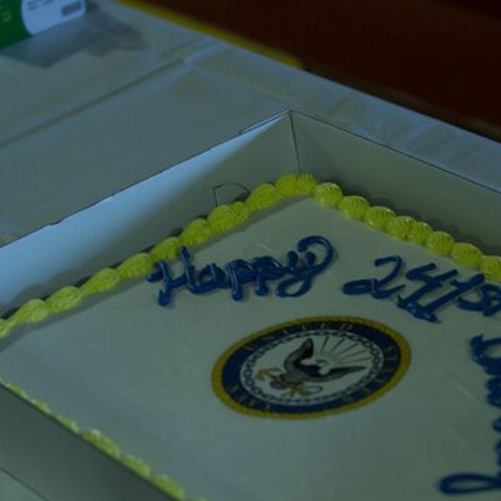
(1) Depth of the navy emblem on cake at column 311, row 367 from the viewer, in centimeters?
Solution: 159.0 centimeters
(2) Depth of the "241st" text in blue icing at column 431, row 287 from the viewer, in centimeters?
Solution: 165.7 centimeters
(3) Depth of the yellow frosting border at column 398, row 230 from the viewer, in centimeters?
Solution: 172.9 centimeters
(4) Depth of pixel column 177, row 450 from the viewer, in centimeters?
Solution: 152.9 centimeters
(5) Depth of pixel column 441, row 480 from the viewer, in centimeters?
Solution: 146.9 centimeters
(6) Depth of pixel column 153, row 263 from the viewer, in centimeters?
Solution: 173.5 centimeters
